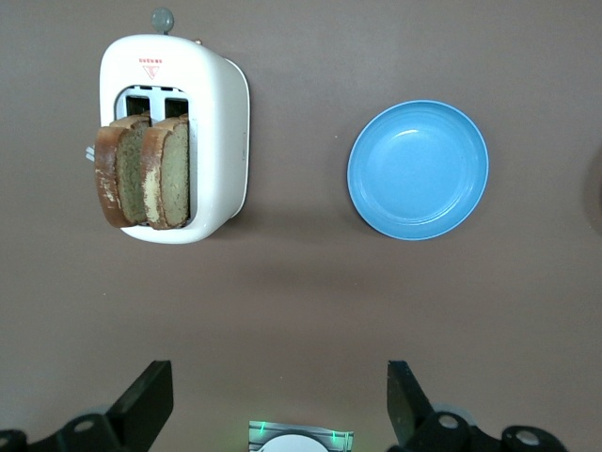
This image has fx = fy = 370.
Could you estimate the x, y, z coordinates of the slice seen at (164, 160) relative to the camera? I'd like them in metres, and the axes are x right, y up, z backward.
(-0.128, 0.064, -0.333)

